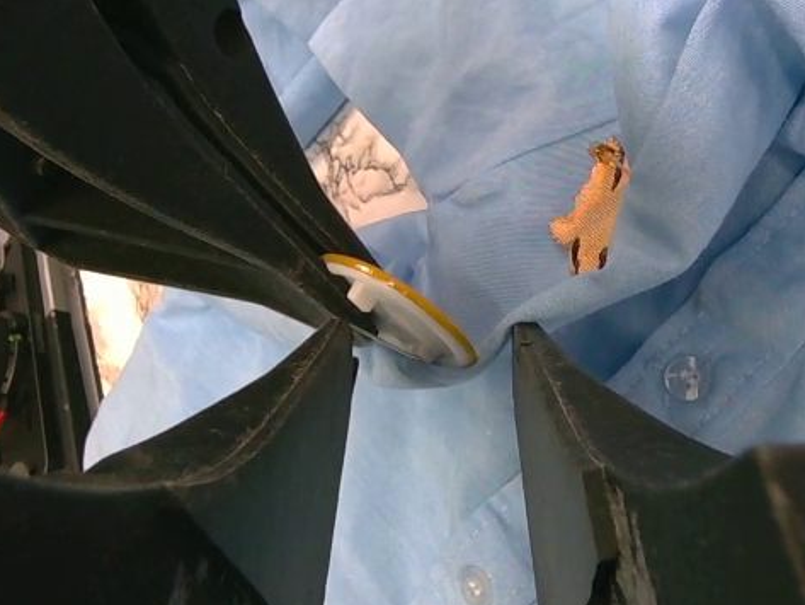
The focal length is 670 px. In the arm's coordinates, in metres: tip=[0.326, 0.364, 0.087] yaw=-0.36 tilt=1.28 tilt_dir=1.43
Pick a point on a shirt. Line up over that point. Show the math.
Shirt: at (765, 9)
Where the gripper would land: (430, 335)
Gap right in the picture ≈ 0.079 m
Gap up in the picture ≈ 0.044 m
Picture right, in the arm's axes = (cos(yaw), sin(yaw)) = (cos(-0.36), sin(-0.36)) = (0.936, -0.352)
Picture up, in the arm's axes = (-sin(yaw), cos(yaw)) = (0.352, 0.936)
Move = gap right * picture right + gap up * picture up = 0.079 * (0.936, -0.352) + 0.044 * (0.352, 0.936) = (0.089, 0.013) m
New position = tip + move = (0.326, 0.364) + (0.089, 0.013) = (0.415, 0.377) m
Length of the move = sqrt(0.089^2 + 0.013^2) = 0.090 m
Lined up already (within 0.02 m)? 0.090 >= 0.02, so no
